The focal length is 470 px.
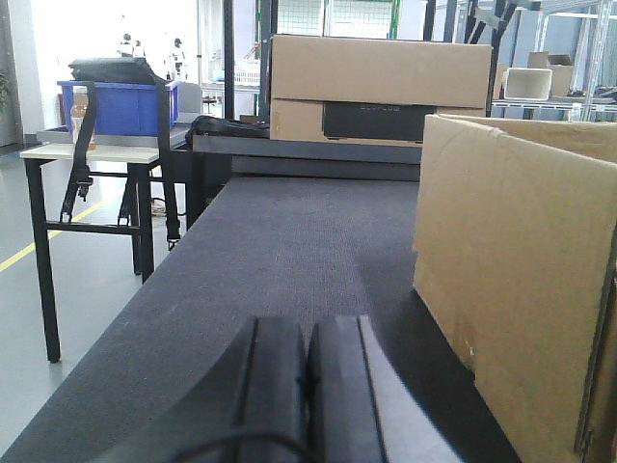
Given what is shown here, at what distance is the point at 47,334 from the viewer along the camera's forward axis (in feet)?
5.698

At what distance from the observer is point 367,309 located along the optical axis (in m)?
0.491

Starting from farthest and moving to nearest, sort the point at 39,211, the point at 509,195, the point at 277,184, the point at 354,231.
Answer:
the point at 39,211 → the point at 277,184 → the point at 354,231 → the point at 509,195

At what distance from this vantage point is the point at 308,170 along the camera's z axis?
3.698 feet

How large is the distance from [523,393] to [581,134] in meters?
0.346

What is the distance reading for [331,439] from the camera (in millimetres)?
67

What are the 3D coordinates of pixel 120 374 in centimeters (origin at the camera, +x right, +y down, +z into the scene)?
(-13.9, 13.0, 37.7)

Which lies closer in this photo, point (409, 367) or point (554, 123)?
point (409, 367)

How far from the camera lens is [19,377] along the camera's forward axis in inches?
66.92

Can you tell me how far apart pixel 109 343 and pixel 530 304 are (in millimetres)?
337

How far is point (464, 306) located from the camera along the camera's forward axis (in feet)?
1.256

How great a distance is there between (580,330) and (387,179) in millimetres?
917

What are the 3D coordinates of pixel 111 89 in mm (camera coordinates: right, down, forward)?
(-625, -402, 1611)

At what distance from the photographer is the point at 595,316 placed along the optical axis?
22.0 cm

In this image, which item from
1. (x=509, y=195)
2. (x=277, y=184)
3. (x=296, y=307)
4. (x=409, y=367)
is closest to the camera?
(x=509, y=195)

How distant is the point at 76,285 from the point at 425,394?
231.8 centimetres

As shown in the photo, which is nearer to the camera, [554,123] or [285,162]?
[554,123]

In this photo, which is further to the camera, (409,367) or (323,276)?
(323,276)

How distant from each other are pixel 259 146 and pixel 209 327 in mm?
706

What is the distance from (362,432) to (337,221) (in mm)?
724

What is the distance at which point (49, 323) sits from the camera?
1.723 m

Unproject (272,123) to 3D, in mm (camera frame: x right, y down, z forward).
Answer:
(-58, -196, 1096)

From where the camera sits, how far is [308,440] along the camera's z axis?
6.9 centimetres
